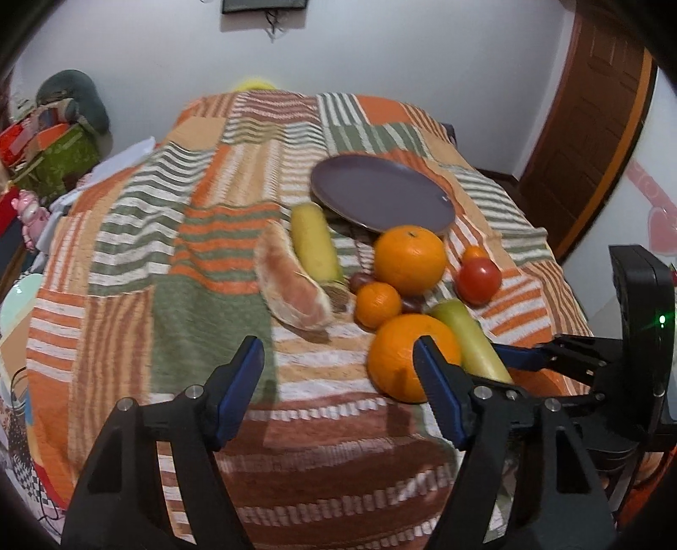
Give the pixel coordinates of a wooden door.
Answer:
(593,127)

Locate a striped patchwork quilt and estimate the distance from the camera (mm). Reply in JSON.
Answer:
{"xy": [169, 254], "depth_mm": 214}

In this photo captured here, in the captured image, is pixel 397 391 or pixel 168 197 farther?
pixel 168 197

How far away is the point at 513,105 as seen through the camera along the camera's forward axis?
130.6 centimetres

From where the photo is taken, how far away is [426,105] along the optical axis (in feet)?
4.229

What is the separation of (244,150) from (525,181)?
89.82 inches

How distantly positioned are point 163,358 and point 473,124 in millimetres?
1997

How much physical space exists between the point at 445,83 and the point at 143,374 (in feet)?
5.866

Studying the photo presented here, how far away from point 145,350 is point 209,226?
0.486 ft

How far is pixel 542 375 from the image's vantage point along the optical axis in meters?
0.183

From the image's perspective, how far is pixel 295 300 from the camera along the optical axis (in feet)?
0.599

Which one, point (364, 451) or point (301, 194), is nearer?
point (364, 451)

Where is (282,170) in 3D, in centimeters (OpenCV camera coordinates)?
(-8.0, -14.5, 34.3)

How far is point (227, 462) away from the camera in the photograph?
4.20 inches

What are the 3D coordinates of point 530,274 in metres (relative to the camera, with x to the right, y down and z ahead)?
(0.253, 0.002, 0.276)

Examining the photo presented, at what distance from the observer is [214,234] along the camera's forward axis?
0.245 metres

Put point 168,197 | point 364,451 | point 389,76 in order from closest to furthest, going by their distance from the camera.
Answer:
point 364,451
point 168,197
point 389,76

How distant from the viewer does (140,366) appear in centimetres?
14.3

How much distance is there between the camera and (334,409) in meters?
0.151
